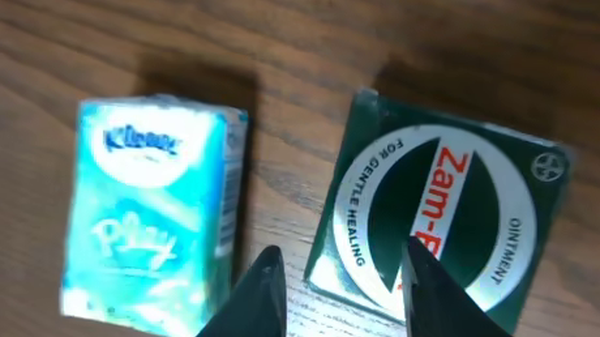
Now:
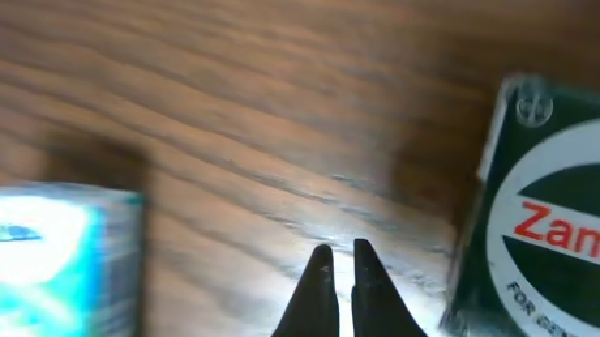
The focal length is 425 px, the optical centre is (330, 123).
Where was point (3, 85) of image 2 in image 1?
[99, 11]
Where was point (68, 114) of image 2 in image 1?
[169, 39]
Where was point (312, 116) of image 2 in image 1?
[423, 44]
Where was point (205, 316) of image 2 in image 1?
[306, 231]
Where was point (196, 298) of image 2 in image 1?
[297, 214]
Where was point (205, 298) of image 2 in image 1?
[307, 214]
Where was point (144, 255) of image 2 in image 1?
[245, 174]
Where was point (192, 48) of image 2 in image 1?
out of view
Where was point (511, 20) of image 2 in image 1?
out of view
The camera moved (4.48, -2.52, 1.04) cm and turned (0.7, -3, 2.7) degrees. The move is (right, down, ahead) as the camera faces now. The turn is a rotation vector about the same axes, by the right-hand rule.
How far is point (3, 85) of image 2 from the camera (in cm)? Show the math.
Match in image 1: (99, 11)
Lens distortion: small
With the camera's turn undone = (99, 11) rotated by (-0.7, 3, -2.7) degrees = (123, 30)
Disparity in x = 123 − 3 = 120 px
Pixels from centre = 123 − 330 = -207 px
Depth = (focal length × move right − pixels from centre × move ahead) ÷ disparity = (425 × 4.48 − (-207) × 1.04) ÷ 120 = (1904 − (-215.28)) ÷ 120 = 2119.28 ÷ 120 = 17.7 cm
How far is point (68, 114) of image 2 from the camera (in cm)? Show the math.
Match in image 1: (169, 39)
Lens distortion: small
With the camera's turn undone = (169, 39) rotated by (-0.7, 3, -2.7) degrees = (191, 53)
Disparity in x = 191 − 68 = 123 px
Pixels from centre = 191 − 330 = -139 px
Depth = (focal length × move right − pixels from centre × move ahead) ÷ disparity = (425 × 4.48 − (-139) × 1.04) ÷ 123 = (1904 − (-144.56)) ÷ 123 = 2048.56 ÷ 123 = 16.7 cm
